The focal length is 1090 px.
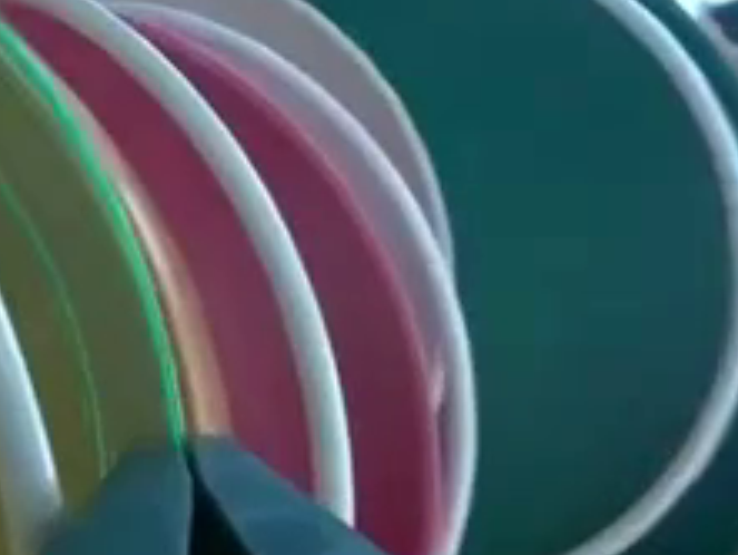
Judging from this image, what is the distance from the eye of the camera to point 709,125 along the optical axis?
0.28 meters

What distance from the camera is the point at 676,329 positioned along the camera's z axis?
0.943 feet

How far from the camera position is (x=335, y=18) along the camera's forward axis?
0.29 metres

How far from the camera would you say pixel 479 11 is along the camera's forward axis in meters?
0.29

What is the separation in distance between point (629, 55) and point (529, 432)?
0.10m

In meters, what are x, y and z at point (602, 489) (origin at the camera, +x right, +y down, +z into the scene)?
(0.055, 0.052, 0.287)

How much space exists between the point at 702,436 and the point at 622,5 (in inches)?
4.03

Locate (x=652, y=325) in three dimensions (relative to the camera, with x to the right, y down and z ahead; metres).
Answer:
(0.066, 0.012, 0.288)

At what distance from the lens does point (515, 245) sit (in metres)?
0.29

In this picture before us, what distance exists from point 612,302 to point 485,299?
1.18 inches

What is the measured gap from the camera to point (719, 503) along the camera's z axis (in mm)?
286

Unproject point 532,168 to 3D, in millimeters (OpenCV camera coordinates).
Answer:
(39, -27, 294)

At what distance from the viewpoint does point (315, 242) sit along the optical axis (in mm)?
203

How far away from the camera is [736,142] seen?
0.29 meters

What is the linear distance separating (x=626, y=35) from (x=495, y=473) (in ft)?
0.36

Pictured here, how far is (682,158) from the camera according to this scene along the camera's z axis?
285 millimetres
